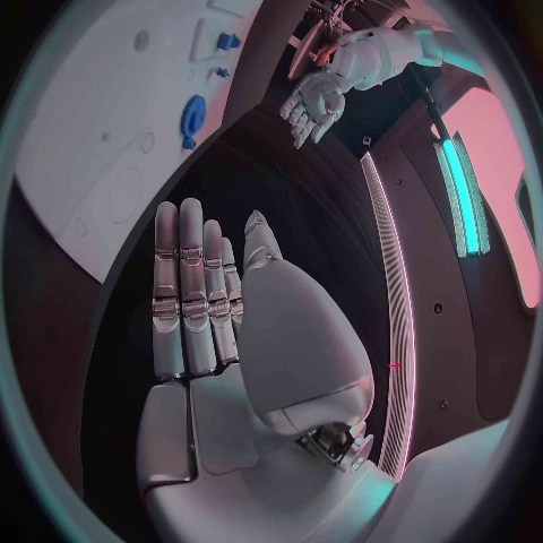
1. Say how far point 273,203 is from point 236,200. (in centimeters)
Somewhere around 20.6 cm.
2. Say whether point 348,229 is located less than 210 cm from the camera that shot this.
yes
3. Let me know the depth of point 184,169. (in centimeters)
It's 29.0 cm away.
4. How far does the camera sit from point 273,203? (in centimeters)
Roughly 78.2 cm from the viewpoint.
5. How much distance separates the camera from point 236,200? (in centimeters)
Around 67.0 cm.
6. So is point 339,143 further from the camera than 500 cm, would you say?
no
